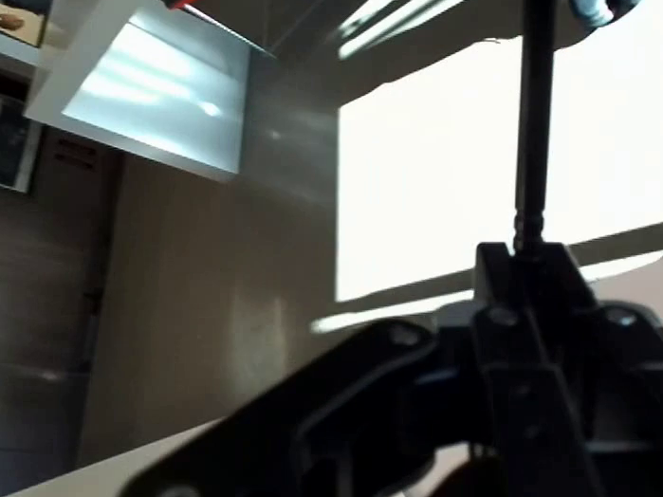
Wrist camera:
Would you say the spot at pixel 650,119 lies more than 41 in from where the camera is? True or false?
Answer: true
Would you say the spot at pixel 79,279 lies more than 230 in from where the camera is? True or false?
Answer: false
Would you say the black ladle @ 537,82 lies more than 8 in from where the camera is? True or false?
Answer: false
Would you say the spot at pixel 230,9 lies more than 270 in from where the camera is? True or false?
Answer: false
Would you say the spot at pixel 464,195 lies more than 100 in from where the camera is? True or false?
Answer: false
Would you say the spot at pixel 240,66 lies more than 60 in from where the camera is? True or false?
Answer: true
